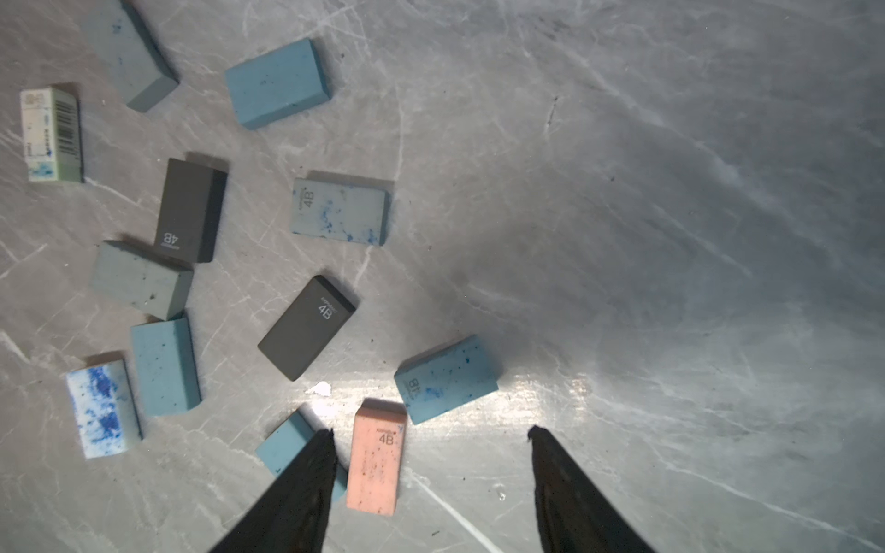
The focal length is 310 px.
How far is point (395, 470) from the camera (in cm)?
15.0
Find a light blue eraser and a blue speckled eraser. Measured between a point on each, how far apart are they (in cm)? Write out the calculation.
Light blue eraser: at (278, 83), depth ~ 14.5 cm
Blue speckled eraser: at (106, 417), depth ~ 16.1 cm
Offset in the image plane ~ 18.1 cm
Depth offset = 16.1 - 14.5 = 1.6 cm
Total distance = sqrt(offset in the image plane**2 + depth offset**2) = sqrt(18.1**2 + 1.6**2) = 18.2 cm
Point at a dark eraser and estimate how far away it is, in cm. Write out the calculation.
Pixel: (321, 309)
Edges: (275, 365), (337, 290)
Size in pixels = sqrt((337 - 275)**2 + (365 - 290)**2) = 97 px
True size ~ 4.7 cm
Distance = focal length * true size / size in pixels = 310 * 4.7 / 97 = 15.0 cm
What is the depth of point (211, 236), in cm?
15.8
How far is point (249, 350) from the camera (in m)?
0.16
